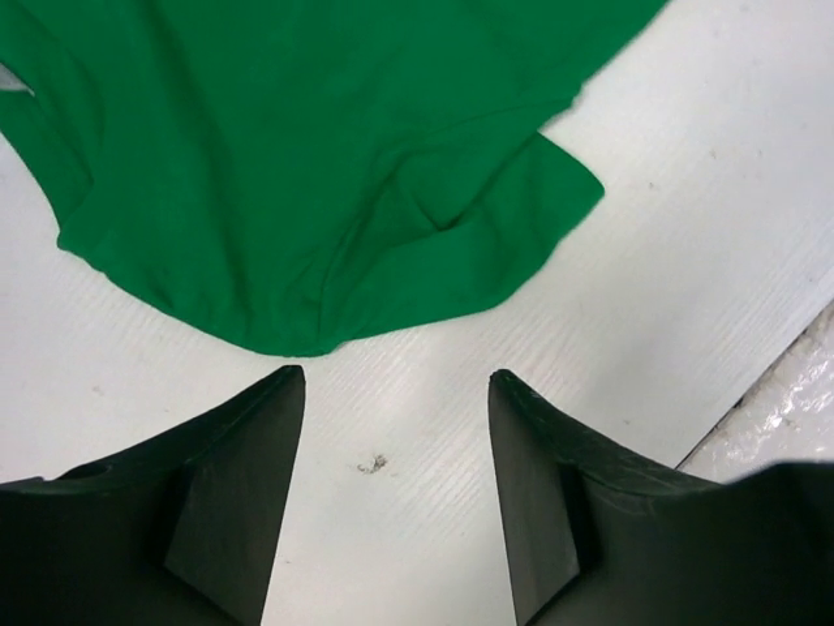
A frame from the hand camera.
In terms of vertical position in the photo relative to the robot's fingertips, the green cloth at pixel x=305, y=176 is further up.
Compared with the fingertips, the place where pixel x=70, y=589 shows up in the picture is lower.
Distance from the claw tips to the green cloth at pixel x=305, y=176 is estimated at 155 mm.
